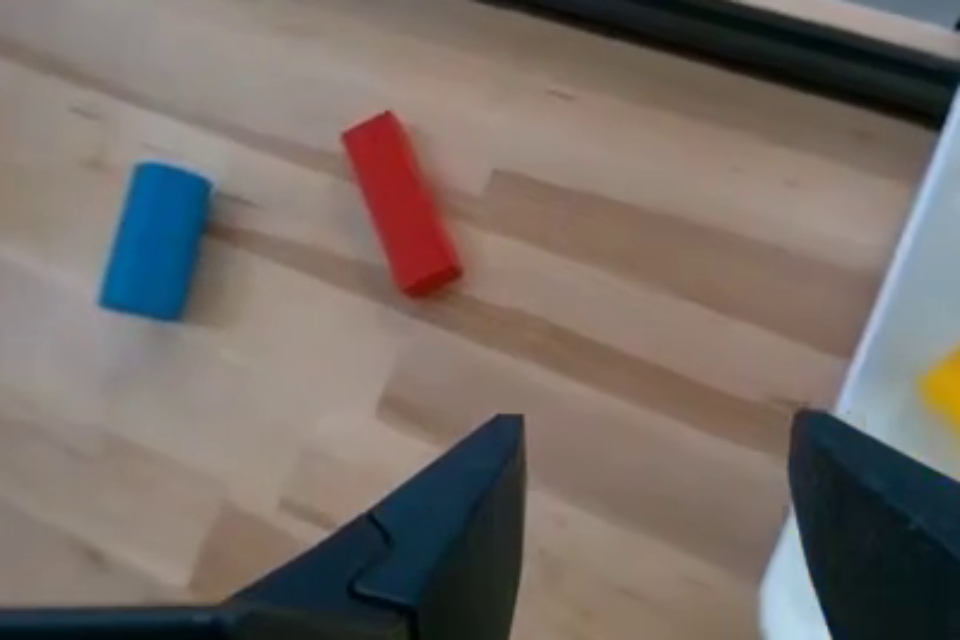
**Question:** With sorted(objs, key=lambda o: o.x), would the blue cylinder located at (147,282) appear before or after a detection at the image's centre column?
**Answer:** before

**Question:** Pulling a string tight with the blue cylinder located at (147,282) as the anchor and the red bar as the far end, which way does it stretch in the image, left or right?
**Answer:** right

